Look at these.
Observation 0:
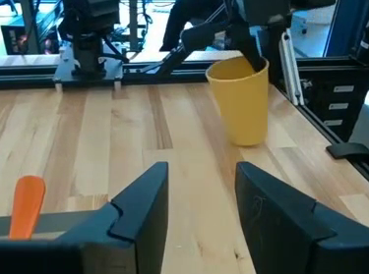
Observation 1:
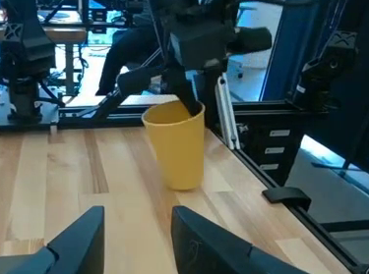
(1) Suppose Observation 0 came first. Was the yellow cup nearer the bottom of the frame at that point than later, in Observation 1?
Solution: no
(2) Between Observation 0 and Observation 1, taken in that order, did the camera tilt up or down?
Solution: up
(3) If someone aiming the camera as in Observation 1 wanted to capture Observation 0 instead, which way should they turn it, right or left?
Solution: left
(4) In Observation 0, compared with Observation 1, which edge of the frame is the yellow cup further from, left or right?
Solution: left
